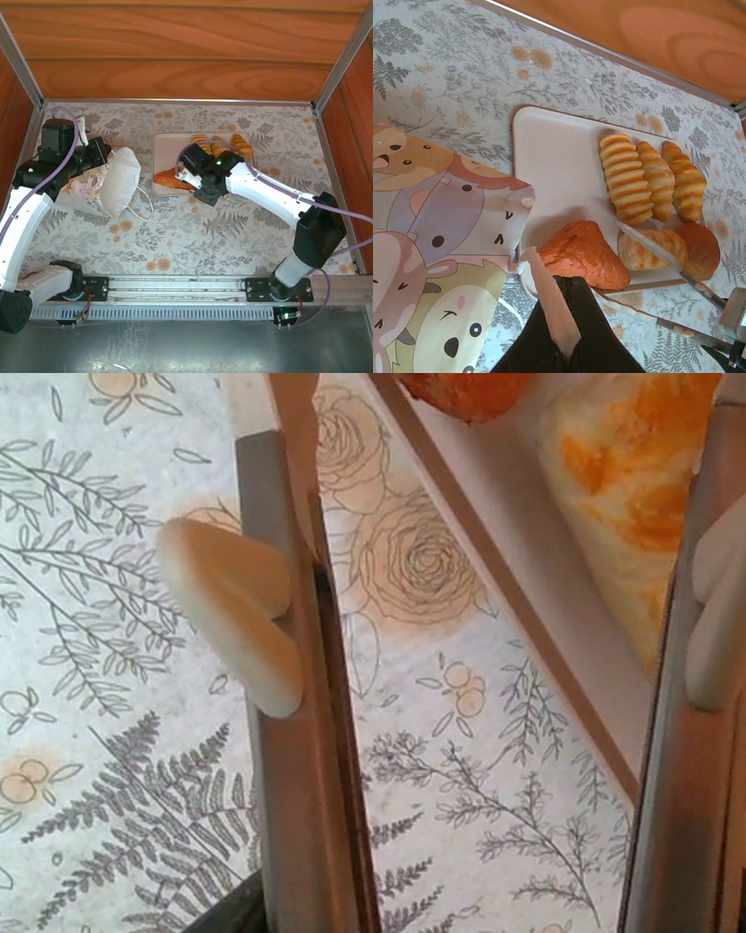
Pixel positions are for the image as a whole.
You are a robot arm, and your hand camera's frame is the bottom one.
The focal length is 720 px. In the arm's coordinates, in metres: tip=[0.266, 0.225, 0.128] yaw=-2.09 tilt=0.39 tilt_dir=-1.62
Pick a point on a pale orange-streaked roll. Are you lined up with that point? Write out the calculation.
Pale orange-streaked roll: pixel (625, 477)
Where the gripper would land: (493, 890)
Offset right in the picture ≈ 0.064 m
Offset up in the picture ≈ 0.047 m
Picture right, in the arm's axes = (cos(yaw), sin(yaw)) = (cos(-2.09), sin(-2.09)) = (-0.496, -0.868)
Picture up, in the arm's axes = (-sin(yaw), cos(yaw)) = (0.868, -0.496)
Move = offset right * picture right + offset up * picture up = 0.064 * (-0.496, -0.868) + 0.047 * (0.868, -0.496) = (0.009, -0.079) m
Target = tip + move = (0.266, 0.225) + (0.009, -0.079) = (0.275, 0.146) m
Length of the move = sqrt(0.009^2 + (-0.079)^2) = 0.080 m
Lined up (within 0.02 m)? 0.080 >= 0.02, so no
